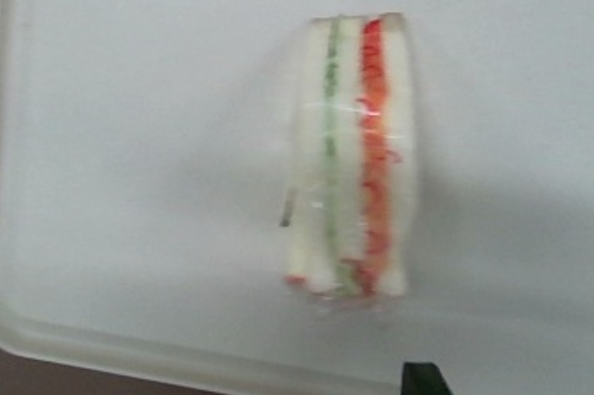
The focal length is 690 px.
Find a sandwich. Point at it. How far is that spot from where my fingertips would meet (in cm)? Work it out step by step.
Where the fingertips would meet: at (203, 371), depth ≈ 16.3 cm
Sandwich: at (348, 162), depth ≈ 33.9 cm
Ahead = object depth - fingertip depth = 33.9 - 16.3 = 17.6 cm
Right of the fingertips ≈ 5.8 cm
Down from the fingertips ≈ -4.7 cm
Straight-line distance = √(ahead² + right² + down²) = √(17.6² + 5.8² + (-4.7)²) = 19.1 cm
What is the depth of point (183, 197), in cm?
37.4
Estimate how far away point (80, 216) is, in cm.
38.1
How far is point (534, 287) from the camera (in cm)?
36.6
